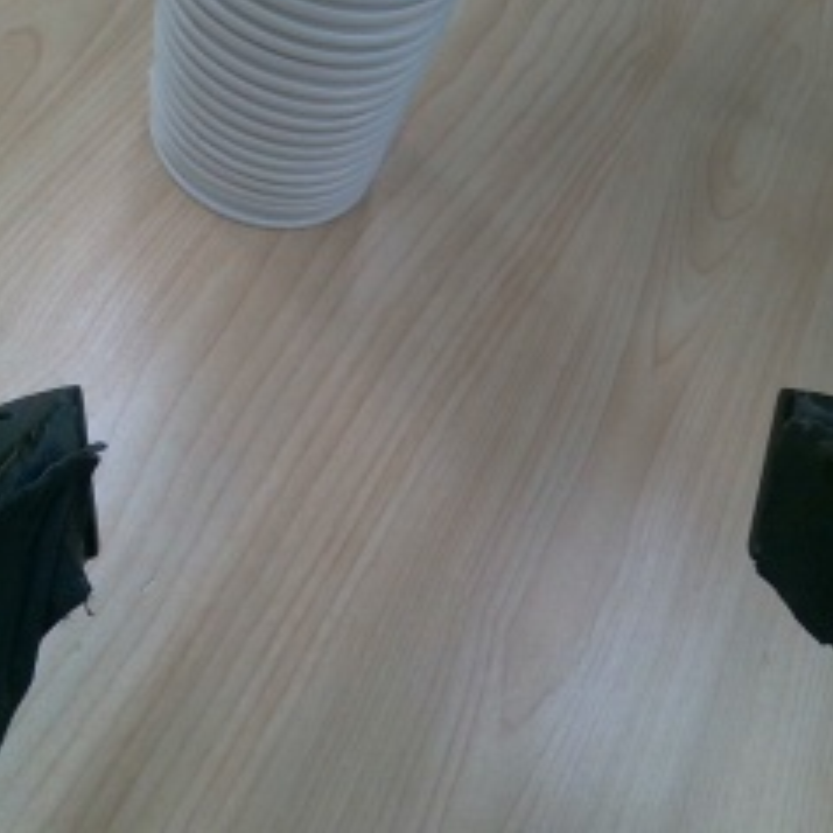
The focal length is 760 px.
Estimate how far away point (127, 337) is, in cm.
20.2
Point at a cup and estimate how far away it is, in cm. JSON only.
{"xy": [288, 71], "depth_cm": 17.5}
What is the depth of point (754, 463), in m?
0.243
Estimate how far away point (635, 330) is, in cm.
25.1
